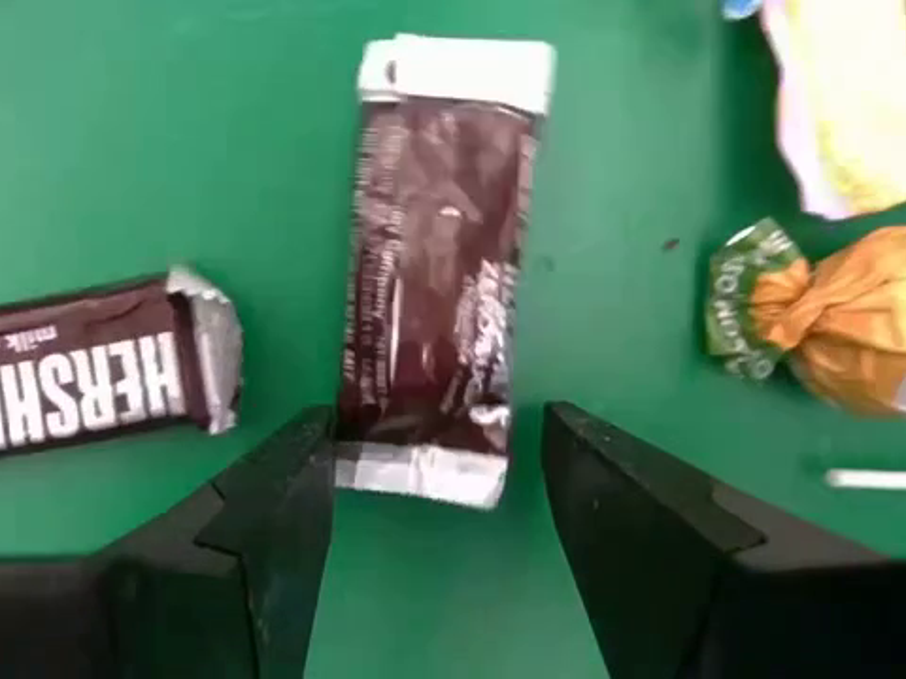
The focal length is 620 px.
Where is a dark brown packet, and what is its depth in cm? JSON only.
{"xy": [433, 264], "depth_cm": 10.0}
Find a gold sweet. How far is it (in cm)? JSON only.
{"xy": [867, 323], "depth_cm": 9.4}
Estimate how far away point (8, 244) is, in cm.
11.5
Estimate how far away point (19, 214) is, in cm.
11.5
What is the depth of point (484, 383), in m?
0.100
